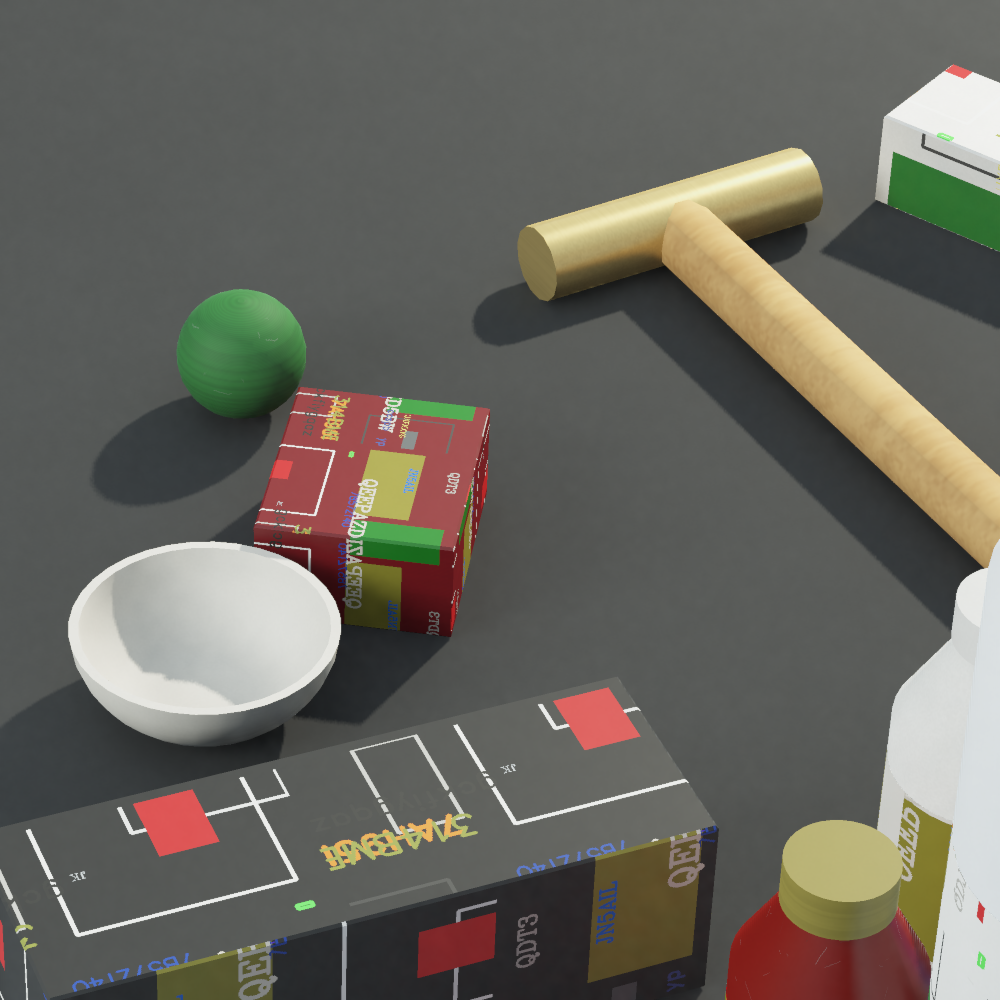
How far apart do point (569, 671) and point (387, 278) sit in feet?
0.719

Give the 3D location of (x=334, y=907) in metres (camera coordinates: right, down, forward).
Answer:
(-0.044, 0.108, 1.064)

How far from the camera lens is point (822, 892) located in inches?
39.08

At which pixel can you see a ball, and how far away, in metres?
[241,354], 1.308 metres

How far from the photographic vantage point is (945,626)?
1.263 m

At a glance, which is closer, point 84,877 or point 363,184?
point 84,877

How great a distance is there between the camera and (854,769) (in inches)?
47.57

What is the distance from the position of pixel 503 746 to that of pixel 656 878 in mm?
58

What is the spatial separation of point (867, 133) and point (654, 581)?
11.12 inches

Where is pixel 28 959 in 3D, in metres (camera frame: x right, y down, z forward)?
(-0.123, 0.119, 1.046)

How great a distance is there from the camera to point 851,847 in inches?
39.61

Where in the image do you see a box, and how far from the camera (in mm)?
(379, 504), 1245 mm

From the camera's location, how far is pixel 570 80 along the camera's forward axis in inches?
59.57

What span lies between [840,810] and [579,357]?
9.40 inches

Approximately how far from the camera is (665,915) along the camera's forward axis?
3.634ft

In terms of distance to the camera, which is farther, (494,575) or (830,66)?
(830,66)

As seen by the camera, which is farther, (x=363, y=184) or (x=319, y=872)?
(x=363, y=184)

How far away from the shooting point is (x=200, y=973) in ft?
3.443

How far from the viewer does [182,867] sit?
107.5 centimetres
